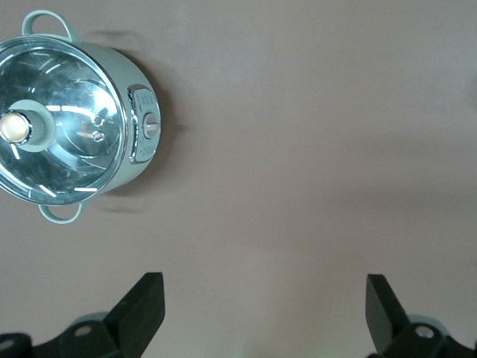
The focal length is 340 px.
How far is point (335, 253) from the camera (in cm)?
64.4
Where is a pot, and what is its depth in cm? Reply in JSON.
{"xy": [80, 110], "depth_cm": 56.6}
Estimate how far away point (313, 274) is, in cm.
65.4
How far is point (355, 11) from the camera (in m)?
0.56
